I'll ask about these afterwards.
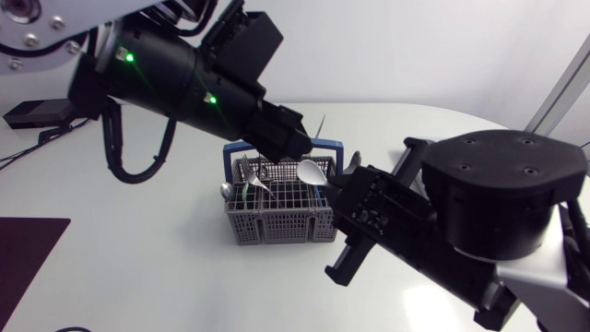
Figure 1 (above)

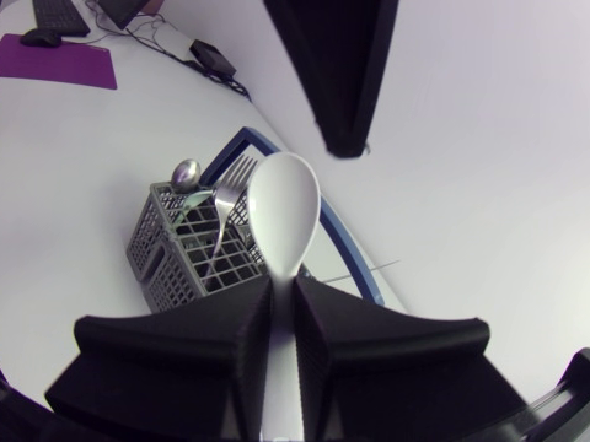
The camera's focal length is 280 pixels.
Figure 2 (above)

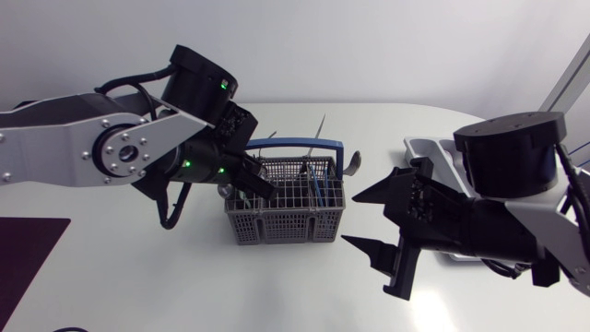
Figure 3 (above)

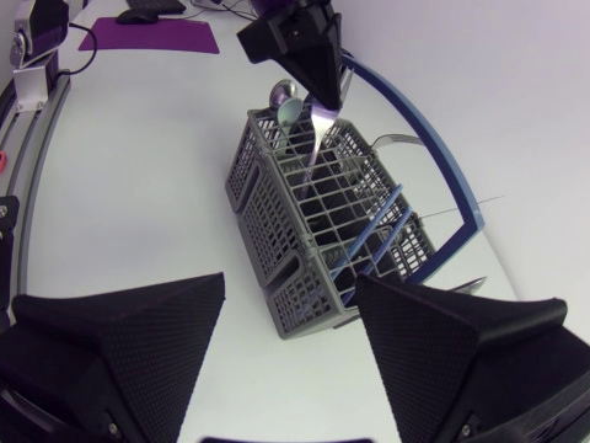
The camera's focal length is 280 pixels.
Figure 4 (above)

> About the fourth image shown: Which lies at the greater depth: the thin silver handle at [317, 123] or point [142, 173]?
point [142, 173]
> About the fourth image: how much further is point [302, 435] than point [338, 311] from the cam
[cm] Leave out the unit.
3.2
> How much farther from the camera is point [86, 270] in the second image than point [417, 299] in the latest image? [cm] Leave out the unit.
18.5
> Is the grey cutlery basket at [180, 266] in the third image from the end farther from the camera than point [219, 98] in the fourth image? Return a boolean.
False
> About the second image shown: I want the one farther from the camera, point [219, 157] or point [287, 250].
point [219, 157]
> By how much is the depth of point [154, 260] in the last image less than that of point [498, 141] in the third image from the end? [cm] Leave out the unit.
29.1
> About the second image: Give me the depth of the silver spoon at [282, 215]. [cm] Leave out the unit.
10.6
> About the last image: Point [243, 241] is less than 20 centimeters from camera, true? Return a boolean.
False
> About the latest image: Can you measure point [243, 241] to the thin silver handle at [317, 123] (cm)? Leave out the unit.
16.0
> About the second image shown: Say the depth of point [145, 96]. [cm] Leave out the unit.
54.3
